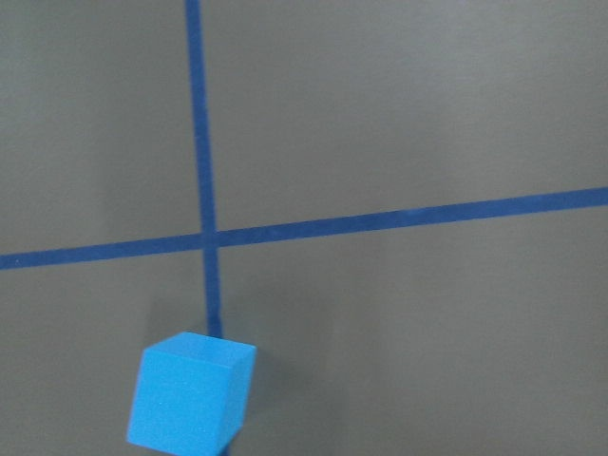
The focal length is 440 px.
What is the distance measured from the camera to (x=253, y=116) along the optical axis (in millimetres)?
273

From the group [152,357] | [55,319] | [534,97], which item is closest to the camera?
[152,357]

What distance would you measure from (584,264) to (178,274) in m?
0.24

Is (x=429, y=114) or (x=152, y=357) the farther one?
(x=429, y=114)

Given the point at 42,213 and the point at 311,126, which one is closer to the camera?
the point at 311,126

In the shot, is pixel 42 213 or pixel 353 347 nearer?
pixel 353 347

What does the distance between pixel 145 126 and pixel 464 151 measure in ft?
0.65

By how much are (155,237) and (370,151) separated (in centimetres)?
14.5

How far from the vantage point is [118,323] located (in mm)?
282

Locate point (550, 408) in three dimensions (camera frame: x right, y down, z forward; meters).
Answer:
(0.136, 0.101, 0.242)

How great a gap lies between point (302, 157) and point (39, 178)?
0.18 m

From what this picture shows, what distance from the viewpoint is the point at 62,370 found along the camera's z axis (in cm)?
28.7

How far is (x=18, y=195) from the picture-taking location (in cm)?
29.7

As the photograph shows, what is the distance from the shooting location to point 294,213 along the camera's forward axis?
267mm

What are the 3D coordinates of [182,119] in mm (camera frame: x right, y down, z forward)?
(-78, -69, 280)

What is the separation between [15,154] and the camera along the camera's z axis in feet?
0.98

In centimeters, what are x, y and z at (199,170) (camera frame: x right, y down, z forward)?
(-6.6, -3.5, 27.7)

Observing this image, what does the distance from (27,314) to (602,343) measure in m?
0.35

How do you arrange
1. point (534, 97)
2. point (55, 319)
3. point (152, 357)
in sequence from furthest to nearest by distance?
1. point (55, 319)
2. point (534, 97)
3. point (152, 357)

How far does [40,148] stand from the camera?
0.29 metres

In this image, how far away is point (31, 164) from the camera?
0.971ft

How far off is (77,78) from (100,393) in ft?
0.68

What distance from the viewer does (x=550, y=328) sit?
0.24 m
